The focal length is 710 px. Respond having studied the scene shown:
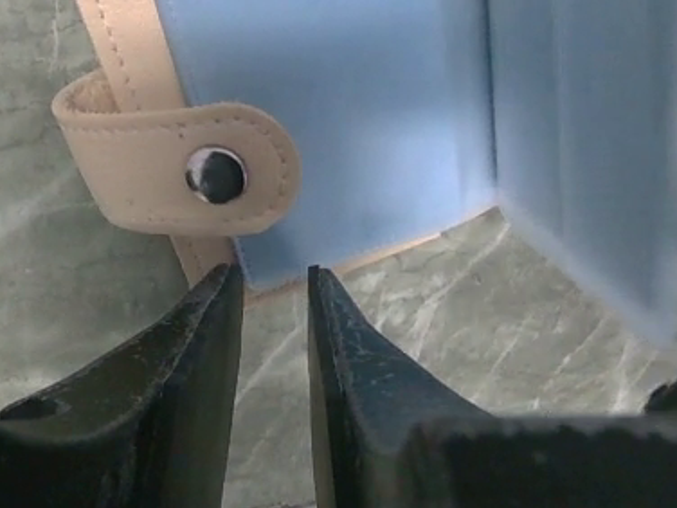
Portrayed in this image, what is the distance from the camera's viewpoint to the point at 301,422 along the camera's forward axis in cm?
18.9

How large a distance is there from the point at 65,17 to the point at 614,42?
0.089 meters

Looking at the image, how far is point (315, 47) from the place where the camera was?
13.1cm

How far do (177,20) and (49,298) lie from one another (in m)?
0.064

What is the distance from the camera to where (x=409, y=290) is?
180mm

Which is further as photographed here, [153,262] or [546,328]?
[546,328]

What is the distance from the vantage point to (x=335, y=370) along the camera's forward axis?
9.6cm

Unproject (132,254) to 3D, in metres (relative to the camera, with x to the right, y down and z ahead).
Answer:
(-0.043, 0.000, 0.146)

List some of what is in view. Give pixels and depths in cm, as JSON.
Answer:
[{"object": "blue page", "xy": [591, 33], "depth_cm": 9.9}, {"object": "card holder", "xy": [321, 33], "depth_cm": 13.0}]

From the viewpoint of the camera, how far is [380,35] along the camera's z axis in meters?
0.134

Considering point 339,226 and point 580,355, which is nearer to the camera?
point 339,226

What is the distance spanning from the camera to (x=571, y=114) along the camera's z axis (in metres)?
0.110

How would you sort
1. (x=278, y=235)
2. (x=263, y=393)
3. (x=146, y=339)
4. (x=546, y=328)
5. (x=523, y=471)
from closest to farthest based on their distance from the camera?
(x=523, y=471) → (x=146, y=339) → (x=278, y=235) → (x=263, y=393) → (x=546, y=328)

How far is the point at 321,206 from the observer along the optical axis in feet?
0.490

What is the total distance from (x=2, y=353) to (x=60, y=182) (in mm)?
41

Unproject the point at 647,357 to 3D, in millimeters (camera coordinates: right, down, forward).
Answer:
(99, 33, 233)

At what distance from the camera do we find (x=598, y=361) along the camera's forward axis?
0.224m
